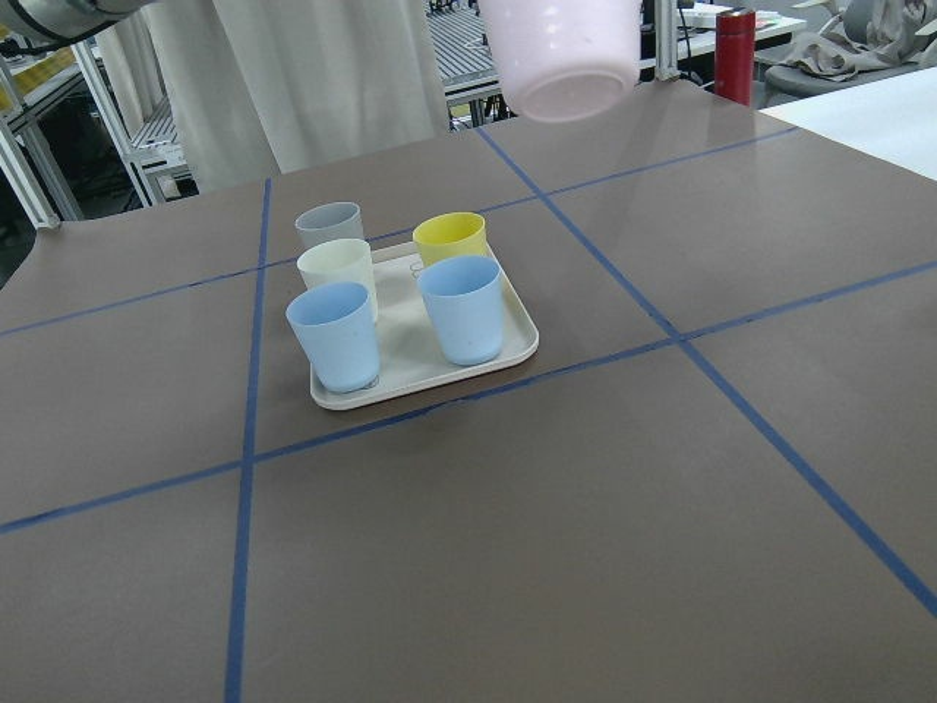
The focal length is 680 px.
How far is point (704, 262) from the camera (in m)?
0.722
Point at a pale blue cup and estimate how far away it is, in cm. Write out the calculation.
Position in the image: (330, 318)
Opposite edges: (320, 285), (355, 388)
Apparent size = sqrt((355 - 320)**2 + (388 - 285)**2) = 109 px
Real size ~ 10.2 cm
Depth = focal length * real size / apparent size = 680 * 10.2 / 109 = 63.6 cm
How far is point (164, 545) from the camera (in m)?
0.515
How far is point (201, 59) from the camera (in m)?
1.641
